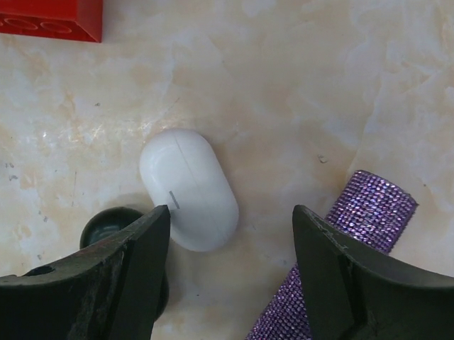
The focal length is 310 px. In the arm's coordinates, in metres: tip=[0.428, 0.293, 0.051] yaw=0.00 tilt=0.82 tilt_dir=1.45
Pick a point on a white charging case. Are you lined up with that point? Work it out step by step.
White charging case: at (185, 182)
Spot straight below the gripper: (229, 210)
Offset right in the image ≈ -0.022 m
Offset up in the image ≈ 0.015 m
Image right, in the arm's axes = (cos(yaw), sin(yaw)) = (cos(0.00), sin(0.00)) = (1.000, 0.000)
Image up, in the arm's axes = (-sin(yaw), cos(yaw)) = (0.000, 1.000)
Move = offset right × image right + offset up × image up = -0.022 × (1.000, 0.000) + 0.015 × (0.000, 1.000) = (-0.022, 0.015) m
Target = tip + move = (0.428, 0.293) + (-0.022, 0.015) = (0.406, 0.308) m
Distance to move = √((-0.022)² + 0.015²) = 0.027 m
Lined up (within 0.02 m)? 0.027 ≥ 0.02, so no
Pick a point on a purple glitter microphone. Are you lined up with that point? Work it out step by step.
Purple glitter microphone: at (373, 208)
Spot straight below the gripper: (229, 210)
Offset right in the image ≈ 0.070 m
Offset up in the image ≈ 0.003 m
Image right, in the arm's axes = (cos(yaw), sin(yaw)) = (cos(0.00), sin(0.00)) = (1.000, 0.000)
Image up, in the arm's axes = (-sin(yaw), cos(yaw)) = (0.000, 1.000)
Move = offset right × image right + offset up × image up = 0.070 × (1.000, 0.000) + 0.003 × (0.000, 1.000) = (0.070, 0.003) m
Target = tip + move = (0.428, 0.293) + (0.070, 0.003) = (0.498, 0.296) m
Distance to move = √(0.070² + 0.003²) = 0.070 m
Lined up (within 0.02 m)? 0.070 ≥ 0.02, so no
